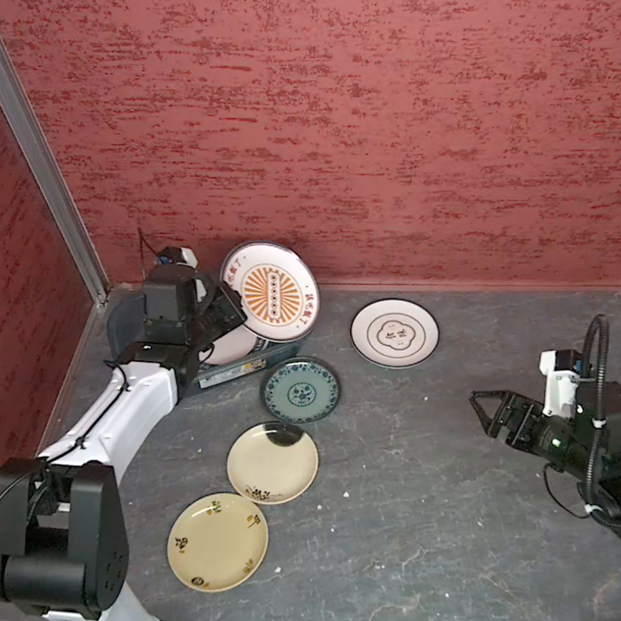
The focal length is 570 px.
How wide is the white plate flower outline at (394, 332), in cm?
18.8
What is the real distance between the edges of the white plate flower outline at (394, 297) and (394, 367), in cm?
17.2
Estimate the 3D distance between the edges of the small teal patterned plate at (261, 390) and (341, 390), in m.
0.150
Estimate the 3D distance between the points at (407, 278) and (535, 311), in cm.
28.7
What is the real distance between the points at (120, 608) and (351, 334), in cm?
68.9
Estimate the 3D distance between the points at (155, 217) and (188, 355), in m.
0.563
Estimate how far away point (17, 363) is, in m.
0.984
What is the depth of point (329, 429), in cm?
102.5
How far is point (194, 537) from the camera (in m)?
0.885
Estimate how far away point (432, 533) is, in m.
0.902
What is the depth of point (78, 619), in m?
0.515
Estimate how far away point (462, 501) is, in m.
0.939
